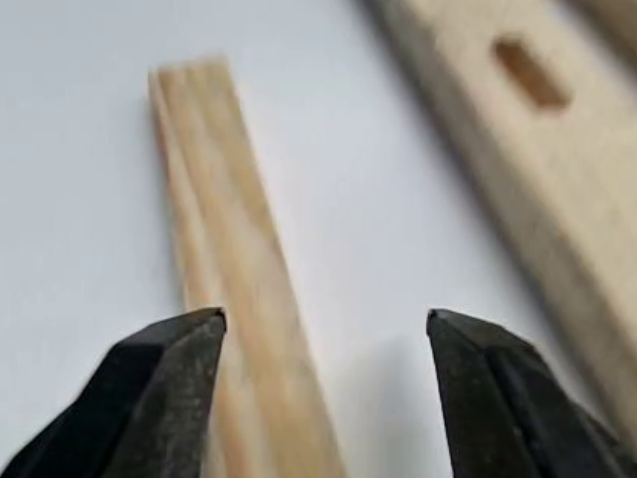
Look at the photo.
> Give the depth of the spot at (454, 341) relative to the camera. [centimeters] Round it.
Approximately 8 centimeters
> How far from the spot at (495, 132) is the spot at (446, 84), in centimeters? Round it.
Approximately 3 centimeters
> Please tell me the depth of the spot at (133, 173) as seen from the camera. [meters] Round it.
Approximately 0.15 meters
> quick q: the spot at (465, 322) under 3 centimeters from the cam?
No
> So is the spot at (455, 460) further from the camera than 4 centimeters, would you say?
Yes
